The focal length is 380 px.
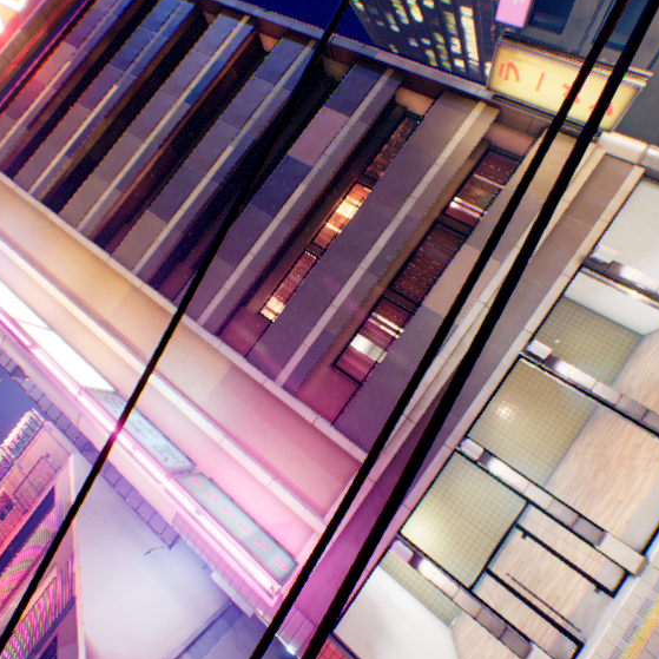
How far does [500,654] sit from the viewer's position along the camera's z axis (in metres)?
10.3

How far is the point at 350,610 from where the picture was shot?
34.2 ft

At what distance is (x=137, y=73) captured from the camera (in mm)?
14673

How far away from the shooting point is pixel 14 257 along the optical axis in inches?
516

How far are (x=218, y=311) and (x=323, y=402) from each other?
4.15 meters

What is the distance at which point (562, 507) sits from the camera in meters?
8.55

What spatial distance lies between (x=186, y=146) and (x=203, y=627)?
1781 centimetres

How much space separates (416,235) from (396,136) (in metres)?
4.13

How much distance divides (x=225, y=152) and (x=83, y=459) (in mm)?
14914

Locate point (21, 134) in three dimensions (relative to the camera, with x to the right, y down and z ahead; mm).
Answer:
(-12502, -7859, 15007)

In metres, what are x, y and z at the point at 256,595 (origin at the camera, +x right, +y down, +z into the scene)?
(-1.83, 6.63, 9.02)

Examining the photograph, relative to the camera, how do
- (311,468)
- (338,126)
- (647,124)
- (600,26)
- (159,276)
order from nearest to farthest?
(311,468) < (338,126) < (159,276) < (600,26) < (647,124)

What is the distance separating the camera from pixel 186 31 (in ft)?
51.5

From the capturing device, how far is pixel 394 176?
11373 mm

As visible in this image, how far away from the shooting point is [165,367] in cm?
1118

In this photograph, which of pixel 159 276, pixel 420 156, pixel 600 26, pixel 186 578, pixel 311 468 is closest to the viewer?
pixel 311 468

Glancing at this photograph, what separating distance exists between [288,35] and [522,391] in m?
16.4

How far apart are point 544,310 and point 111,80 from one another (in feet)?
57.6

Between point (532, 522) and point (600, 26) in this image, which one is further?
point (600, 26)

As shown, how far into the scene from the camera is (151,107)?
14020mm

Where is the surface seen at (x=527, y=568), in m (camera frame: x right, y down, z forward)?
(6.27, 7.64, 12.03)

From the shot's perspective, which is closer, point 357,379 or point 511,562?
point 357,379
